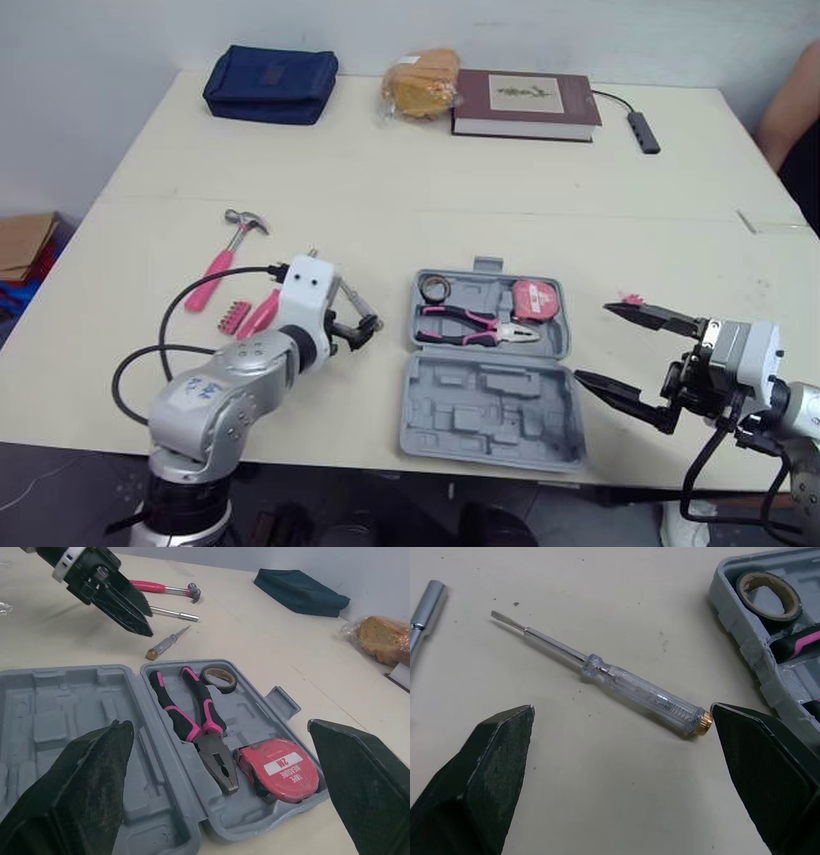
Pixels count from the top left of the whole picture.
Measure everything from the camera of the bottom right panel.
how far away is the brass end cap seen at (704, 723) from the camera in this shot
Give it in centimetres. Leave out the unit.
12.1

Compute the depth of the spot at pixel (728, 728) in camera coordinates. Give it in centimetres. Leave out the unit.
8.8

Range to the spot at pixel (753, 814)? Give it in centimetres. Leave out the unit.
7.2

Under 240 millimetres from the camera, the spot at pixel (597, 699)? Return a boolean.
true

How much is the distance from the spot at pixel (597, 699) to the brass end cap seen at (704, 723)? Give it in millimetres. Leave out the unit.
54

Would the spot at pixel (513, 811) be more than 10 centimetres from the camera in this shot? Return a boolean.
false

